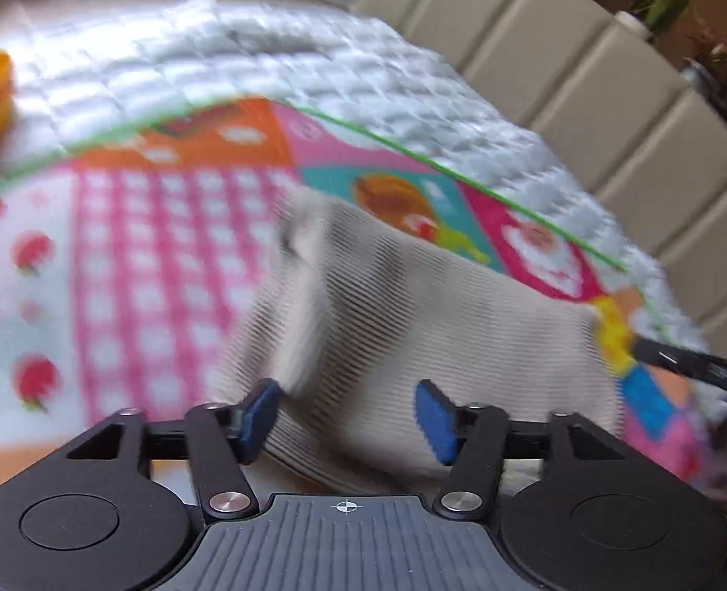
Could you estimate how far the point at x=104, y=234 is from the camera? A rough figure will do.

21 cm

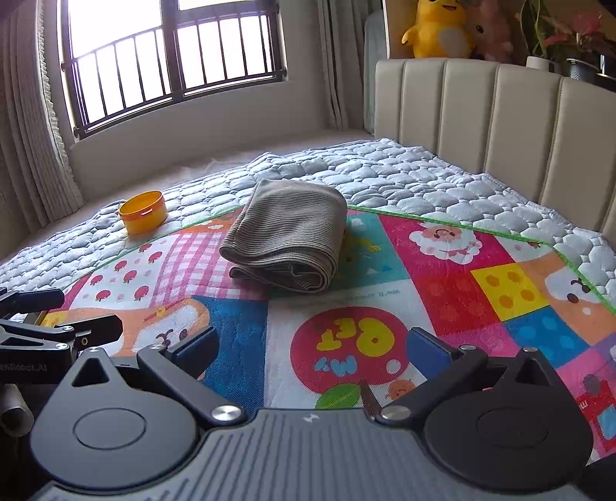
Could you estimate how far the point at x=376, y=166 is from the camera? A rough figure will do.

73 cm

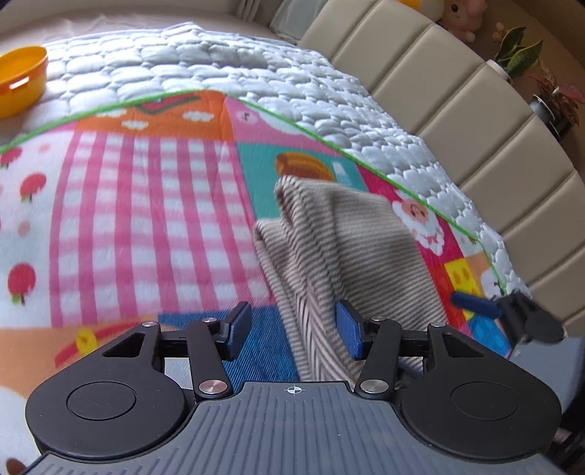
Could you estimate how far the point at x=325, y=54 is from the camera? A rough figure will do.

74 cm

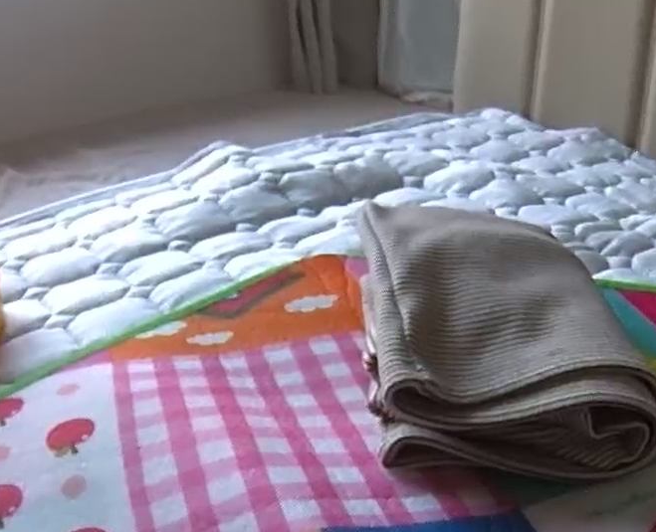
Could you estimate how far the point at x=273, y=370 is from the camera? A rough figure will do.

47 cm

